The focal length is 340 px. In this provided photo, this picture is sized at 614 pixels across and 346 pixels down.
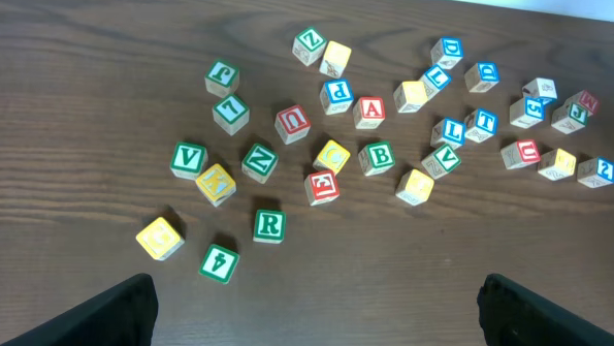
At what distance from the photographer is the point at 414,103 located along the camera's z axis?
0.427m

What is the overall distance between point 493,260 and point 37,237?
19.93 inches

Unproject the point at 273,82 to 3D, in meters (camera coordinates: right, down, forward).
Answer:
(-0.042, -0.115, 0.428)

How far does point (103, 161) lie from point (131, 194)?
48 millimetres

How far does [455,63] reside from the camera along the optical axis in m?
0.475

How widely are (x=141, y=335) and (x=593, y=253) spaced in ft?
1.850

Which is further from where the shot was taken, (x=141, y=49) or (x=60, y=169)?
(x=141, y=49)

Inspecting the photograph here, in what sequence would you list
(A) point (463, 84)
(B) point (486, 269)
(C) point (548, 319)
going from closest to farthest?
(C) point (548, 319), (B) point (486, 269), (A) point (463, 84)

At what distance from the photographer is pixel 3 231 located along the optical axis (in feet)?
1.072

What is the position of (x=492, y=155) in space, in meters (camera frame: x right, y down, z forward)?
(0.258, -0.024, 0.458)

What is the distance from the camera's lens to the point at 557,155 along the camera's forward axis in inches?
17.36

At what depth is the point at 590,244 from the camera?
0.445 metres

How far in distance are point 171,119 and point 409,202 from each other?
0.985 feet

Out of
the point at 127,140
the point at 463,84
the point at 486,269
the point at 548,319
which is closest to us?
the point at 548,319

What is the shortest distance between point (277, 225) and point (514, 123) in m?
0.378

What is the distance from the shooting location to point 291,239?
375 mm

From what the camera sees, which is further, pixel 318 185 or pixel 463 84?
pixel 463 84

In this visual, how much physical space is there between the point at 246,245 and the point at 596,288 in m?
0.458

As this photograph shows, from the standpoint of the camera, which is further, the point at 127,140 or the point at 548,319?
the point at 127,140

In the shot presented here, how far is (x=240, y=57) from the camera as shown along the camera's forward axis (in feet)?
1.411

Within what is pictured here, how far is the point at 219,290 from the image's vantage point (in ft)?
1.135

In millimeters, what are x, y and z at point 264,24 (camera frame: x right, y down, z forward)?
(-57, -199, 452)

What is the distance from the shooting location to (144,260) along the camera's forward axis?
34.2 cm
